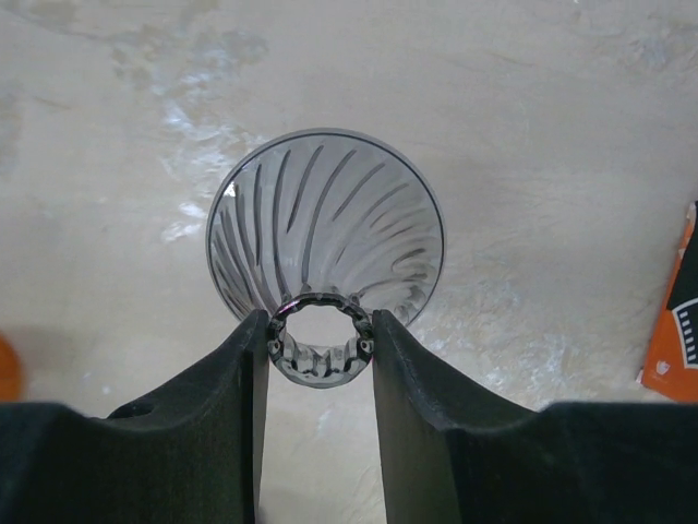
How far would I have to move to get from the surface at (574, 147) to the surface at (377, 167) in a straight line?
1: 30.1cm 2: 19.8cm
2

Distance to the surface at (574, 147) exceeds distance to the surface at (548, 438) by how much?
1: 30.2cm 2: 61.0cm
1

What's the distance from my viewpoint to the surface at (563, 389)?
1: 35.4cm 2: 65.7cm 3: 122.0cm
1

Say how much deeper the surface at (327, 79) sits than the surface at (140, 496).
1: 6.3cm 2: 13.8cm 3: 2.9cm 4: 30.2cm
4

What distance separates the surface at (259, 34) from the camera?
1: 35.5cm 2: 73.4cm
1

Estimate the distance from the camera to the surface at (377, 167).
1: 58.9cm 2: 21.2cm 3: 35.3cm
2

